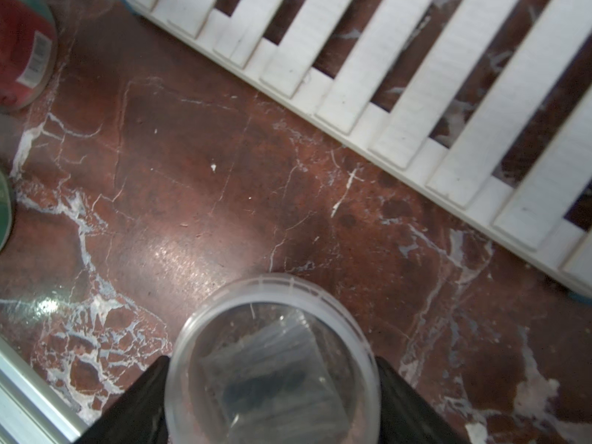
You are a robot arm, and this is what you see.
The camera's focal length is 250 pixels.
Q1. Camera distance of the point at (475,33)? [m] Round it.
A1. around 0.12 metres

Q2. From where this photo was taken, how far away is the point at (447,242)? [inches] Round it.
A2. around 5 inches

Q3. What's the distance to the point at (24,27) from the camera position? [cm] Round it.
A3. around 13 centimetres

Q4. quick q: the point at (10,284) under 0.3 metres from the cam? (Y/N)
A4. Y

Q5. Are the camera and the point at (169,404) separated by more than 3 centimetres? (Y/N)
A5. Y

